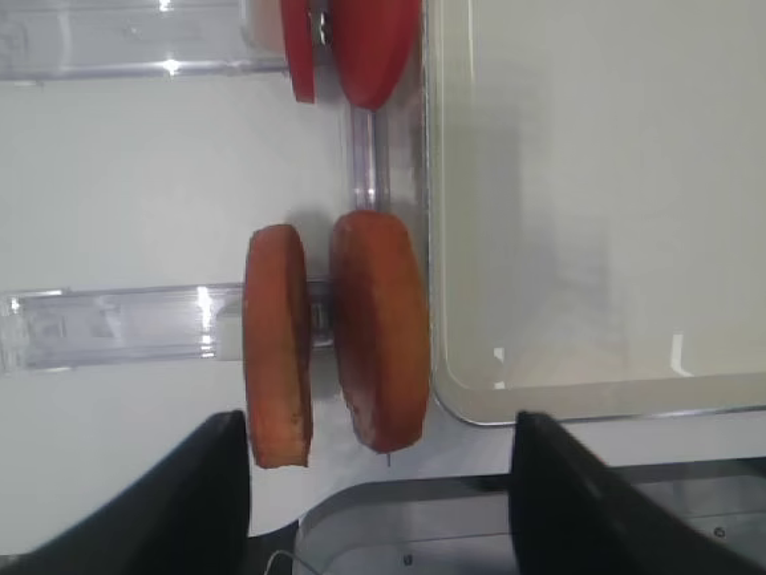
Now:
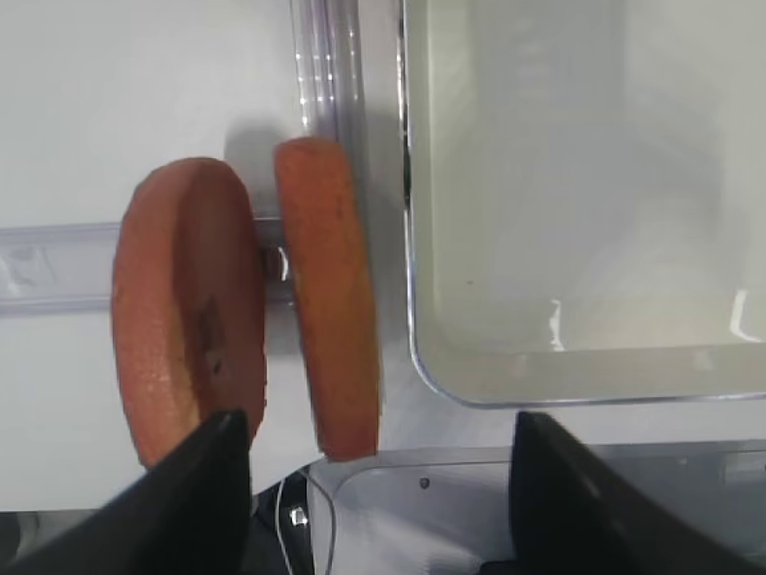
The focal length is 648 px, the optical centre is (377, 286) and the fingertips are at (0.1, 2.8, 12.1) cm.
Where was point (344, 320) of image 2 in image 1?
[408, 322]
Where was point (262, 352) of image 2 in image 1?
[309, 391]
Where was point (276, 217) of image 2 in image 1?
[321, 278]
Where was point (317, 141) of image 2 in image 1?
[372, 211]
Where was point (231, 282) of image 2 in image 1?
[304, 315]
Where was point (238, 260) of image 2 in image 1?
[305, 303]
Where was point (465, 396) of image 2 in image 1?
[471, 417]
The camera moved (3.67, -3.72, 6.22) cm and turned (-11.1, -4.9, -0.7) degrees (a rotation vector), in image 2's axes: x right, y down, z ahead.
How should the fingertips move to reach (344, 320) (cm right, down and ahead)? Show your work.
Match in image 1: (408, 322)
Lens distortion: small
With the camera's turn undone = (408, 322) rotated by (11.1, 4.9, 0.7) degrees = (465, 196)
Parallax in y = 196 - 320 = -124 px
Pixels from centre = 196 - 286 = -90 px
Depth = (focal length * move down - pixels from centre * move ahead) / parallax = (648 * (-3.72) - (-90) * 6.22) / (-124) = (-2410.56 - (-559.8)) / (-124) = -1850.76 / (-124) = 14.9 cm
Right of the camera = (x - centre x) * depth / focal length = (344 - 377) * 14.9 / 648 = -0.8 cm
Down from the camera = (y - centre y) * depth / focal length = (320 - 286) * 14.9 / 648 = 0.8 cm
From the fingertips = (right, down, depth) - fingertips = (-0.8, 0.8, 14.9) - (0.1, 2.8, 12.1) = (-0.9, -2.0, 2.8) cm
Would closing now pinch that exact spot? no
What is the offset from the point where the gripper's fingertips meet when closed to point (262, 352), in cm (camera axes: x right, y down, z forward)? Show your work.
Match in image 1: (309, 391)
Lens distortion: small
With the camera's turn undone = (309, 391) rotated by (11.1, 4.9, 0.7) degrees = (365, 264)
Parallax in x = 365 - 262 = 103 px
Pixels from centre = 365 - 377 = -12 px
Depth = (focal length * move right - pixels from centre * move ahead) / parallax = (648 * 3.67 - (-12) * 6.22) / 103 = (2378.16 - (-74.64)) / 103 = 2452.8 / 103 = 23.8 cm
Right of the camera = (x - centre x) * depth / focal length = (262 - 377) * 23.8 / 648 = -4.2 cm
Down from the camera = (y - centre y) * depth / focal length = (352 - 286) * 23.8 / 648 = 2.4 cm
From the fingertips = (right, down, depth) - fingertips = (-4.2, 2.4, 23.8) - (0.1, 2.8, 12.1) = (-4.3, -0.4, 11.7) cm
Would closing now pinch that exact spot? no
